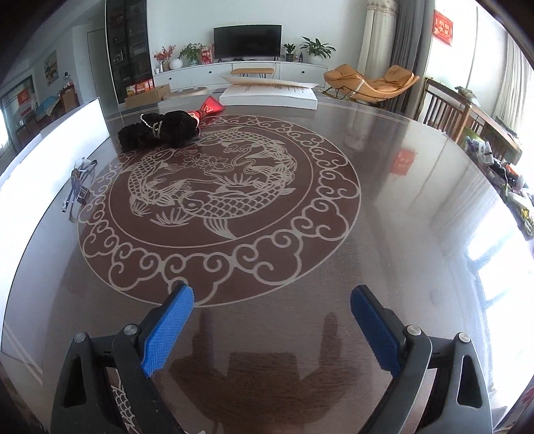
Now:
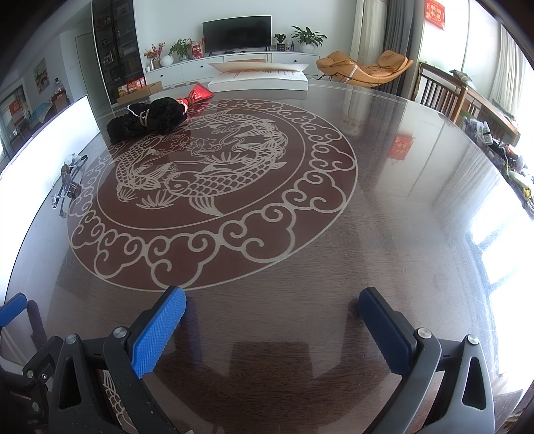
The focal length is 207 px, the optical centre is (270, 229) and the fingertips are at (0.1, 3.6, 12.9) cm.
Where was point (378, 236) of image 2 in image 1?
[377, 264]
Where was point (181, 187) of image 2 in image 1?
[195, 207]
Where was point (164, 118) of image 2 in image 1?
[177, 133]
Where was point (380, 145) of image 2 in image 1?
[382, 167]
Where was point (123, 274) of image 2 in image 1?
[139, 288]
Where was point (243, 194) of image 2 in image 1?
[254, 219]
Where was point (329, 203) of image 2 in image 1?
[333, 231]
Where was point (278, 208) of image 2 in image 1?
[287, 234]
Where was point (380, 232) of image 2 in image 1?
[379, 259]
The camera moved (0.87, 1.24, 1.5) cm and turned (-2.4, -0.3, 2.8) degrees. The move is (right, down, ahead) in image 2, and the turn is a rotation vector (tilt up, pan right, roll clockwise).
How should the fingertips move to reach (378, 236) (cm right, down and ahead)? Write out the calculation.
In image 1: (377, 264)
Lens distortion: too large to triangulate
Depth: about 14.0 cm
Right of the camera: about 8.2 cm
Down from the camera: about 0.5 cm
From the fingertips = (right, down, depth) - fingertips = (8.2, 0.5, 14.0) - (0.1, 3.6, 12.9) = (8.1, -3.1, 1.1) cm
Between the fingers? no
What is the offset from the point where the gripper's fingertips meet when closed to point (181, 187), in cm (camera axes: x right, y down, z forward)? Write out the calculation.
In image 1: (195, 207)
Lens distortion: too large to triangulate
Depth: about 17.1 cm
Right of the camera: about -8.0 cm
Down from the camera: about -3.8 cm
From the fingertips = (right, down, depth) - fingertips = (-8.0, -3.8, 17.1) - (0.1, 3.6, 12.9) = (-8.1, -7.4, 4.2) cm
Between the fingers? no
